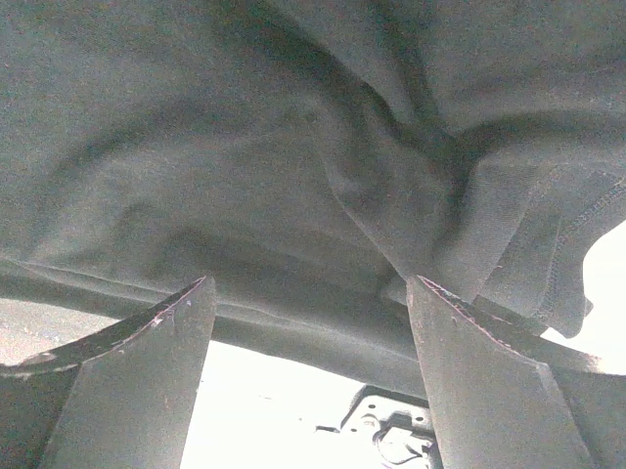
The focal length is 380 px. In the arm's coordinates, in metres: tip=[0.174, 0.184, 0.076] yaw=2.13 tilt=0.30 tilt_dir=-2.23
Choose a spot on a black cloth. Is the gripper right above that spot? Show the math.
Black cloth: at (314, 153)
Where the gripper would land: (325, 206)
Offset right in the image ≈ -0.005 m
Offset up in the image ≈ 0.027 m
Image right, in the arm's axes = (cos(yaw), sin(yaw)) = (cos(2.13), sin(2.13)) = (-0.531, 0.848)
Image up, in the arm's axes = (-sin(yaw), cos(yaw)) = (-0.848, -0.531)
Move = offset right × image right + offset up × image up = -0.005 × (-0.531, 0.848) + 0.027 × (-0.848, -0.531) = (-0.020, -0.019) m
Goal = tip + move = (0.174, 0.184) + (-0.020, -0.019) = (0.154, 0.165) m
Length of the move = √((-0.020)² + (-0.019)²) = 0.028 m
Lined up (within 0.02 m)? 0.028 ≥ 0.02, so no
